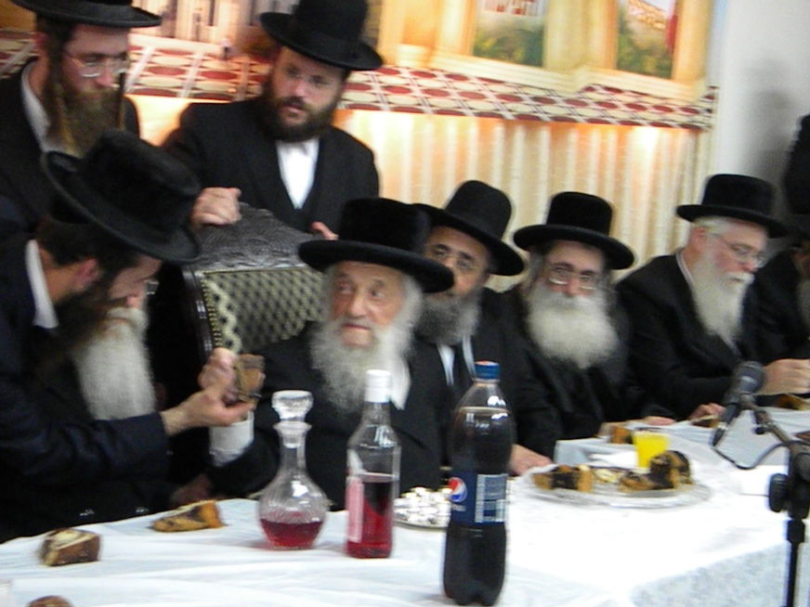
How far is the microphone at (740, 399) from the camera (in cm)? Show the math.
Edges: (745, 361), (715, 448)
True size across the view ≈ 16.8 cm
Apparent size = √((745 - 715)² + (448 - 361)²) = 92 px
Focal length ≈ 1540 px
Distance from the camera = focal length × true size / apparent size = 1540 × 16.8 / 92 = 281.2 cm
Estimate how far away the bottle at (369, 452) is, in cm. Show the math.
Edges: (377, 369), (367, 558)
True size across the view ≈ 29.1 cm
Apparent size = √((377 - 367)² + (558 - 369)²) = 189 px
Distance from the camera = focal length × true size / apparent size = 1540 × 29.1 / 189 = 237.1 cm
